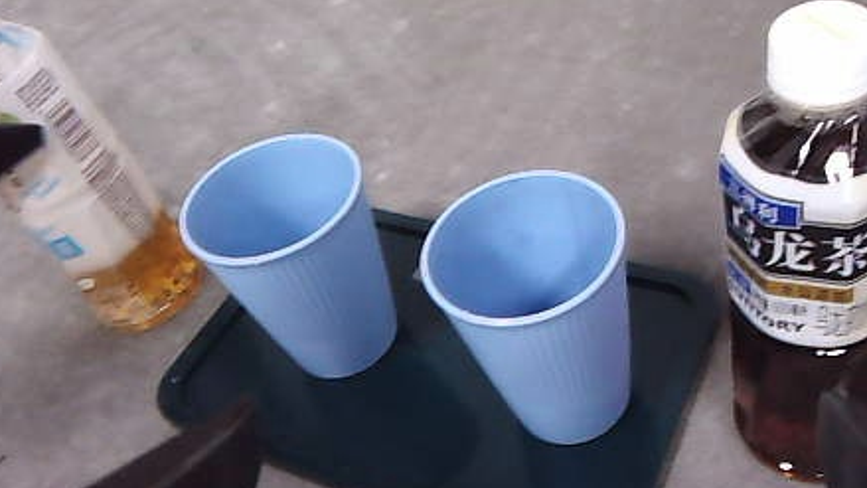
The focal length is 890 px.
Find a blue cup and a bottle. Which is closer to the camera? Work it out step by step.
Blue cup: pixel (279, 222), depth ≈ 44.4 cm
Bottle: pixel (820, 155), depth ≈ 26.0 cm
Depths: 26.0 < 44.4
Answer: bottle
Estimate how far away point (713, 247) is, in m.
0.473
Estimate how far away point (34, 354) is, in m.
0.510
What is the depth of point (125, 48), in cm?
73.1
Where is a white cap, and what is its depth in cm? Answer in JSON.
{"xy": [824, 44], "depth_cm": 25.1}
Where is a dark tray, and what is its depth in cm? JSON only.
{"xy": [411, 435], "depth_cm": 42.3}
